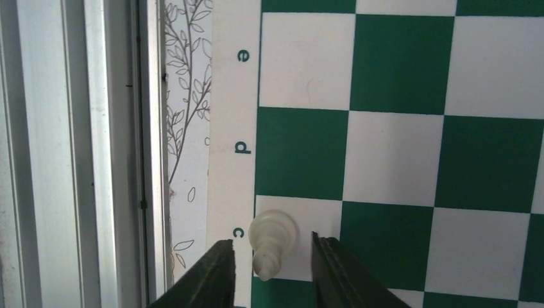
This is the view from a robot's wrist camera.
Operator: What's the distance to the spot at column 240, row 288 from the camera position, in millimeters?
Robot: Approximately 125 mm.
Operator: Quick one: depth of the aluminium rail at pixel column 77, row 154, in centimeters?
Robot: The aluminium rail at pixel column 77, row 154 sits about 12.3 cm away.
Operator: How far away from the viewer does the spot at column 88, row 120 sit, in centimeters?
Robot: The depth is 12.2 cm.
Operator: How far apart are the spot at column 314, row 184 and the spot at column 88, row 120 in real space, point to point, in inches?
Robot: My estimate is 4.1 in.
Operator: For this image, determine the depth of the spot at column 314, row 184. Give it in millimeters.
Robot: Maybe 116 mm.
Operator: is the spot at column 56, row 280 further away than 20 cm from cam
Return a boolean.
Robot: False
